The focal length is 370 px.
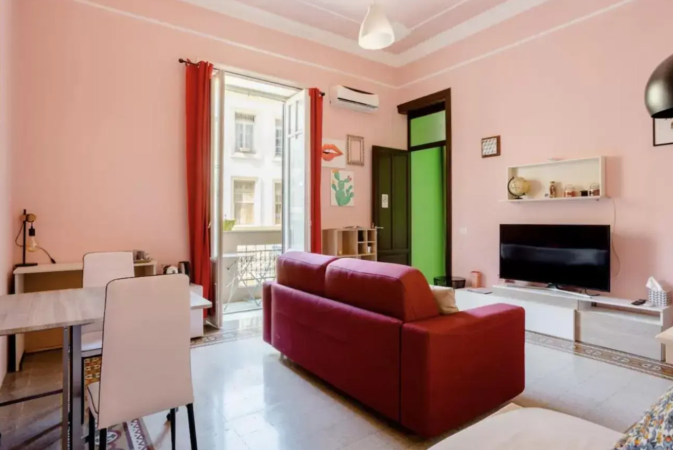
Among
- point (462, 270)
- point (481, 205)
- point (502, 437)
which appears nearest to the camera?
point (502, 437)

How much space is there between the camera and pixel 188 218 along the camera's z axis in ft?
12.2

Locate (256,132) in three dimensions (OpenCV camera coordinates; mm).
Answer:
(-1247, -1429, 5727)

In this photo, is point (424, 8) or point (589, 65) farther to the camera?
point (424, 8)

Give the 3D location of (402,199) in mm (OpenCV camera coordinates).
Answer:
(947, -358, 5336)

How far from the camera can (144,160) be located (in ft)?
11.6

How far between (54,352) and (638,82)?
388 centimetres

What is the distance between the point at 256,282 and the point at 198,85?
8.71 feet

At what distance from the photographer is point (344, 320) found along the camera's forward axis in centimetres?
206

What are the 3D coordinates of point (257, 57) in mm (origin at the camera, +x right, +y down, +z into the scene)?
(-898, -1898, 4222)

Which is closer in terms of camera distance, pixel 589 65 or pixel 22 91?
pixel 589 65

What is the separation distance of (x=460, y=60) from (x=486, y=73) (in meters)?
0.76

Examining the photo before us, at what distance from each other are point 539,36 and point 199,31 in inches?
148

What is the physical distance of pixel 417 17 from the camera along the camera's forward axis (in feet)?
13.7

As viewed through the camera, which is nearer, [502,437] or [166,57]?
[502,437]

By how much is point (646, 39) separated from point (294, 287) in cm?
226

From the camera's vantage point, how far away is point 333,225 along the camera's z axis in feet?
15.9

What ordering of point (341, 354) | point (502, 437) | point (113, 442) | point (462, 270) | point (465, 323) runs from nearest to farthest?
point (502, 437) → point (113, 442) → point (465, 323) → point (341, 354) → point (462, 270)

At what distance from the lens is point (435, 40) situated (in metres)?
3.74

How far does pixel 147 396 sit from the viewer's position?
4.45 ft

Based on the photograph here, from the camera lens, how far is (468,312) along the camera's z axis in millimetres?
1892

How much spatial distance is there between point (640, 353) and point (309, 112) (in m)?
4.20

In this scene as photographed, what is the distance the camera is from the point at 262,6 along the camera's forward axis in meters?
4.09
